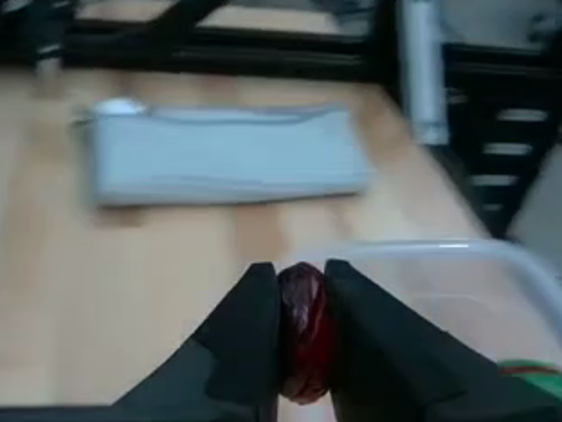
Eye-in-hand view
Which is the far one, point [553, 65] or point [186, 224]? Tell me briefly.
Point [553, 65] is more distant.

Along the viewing direction, how far away is point [202, 233]? Tell me briefly.
0.361 m from the camera.

Can you tell how far point [489, 421] is from the camera? Tell me briefly.
Roughly 0.050 m from the viewpoint.

What is the Euclidean distance between point [489, 421] and point [202, 233]? Tell me briefly.
Somewhere around 0.318 m.

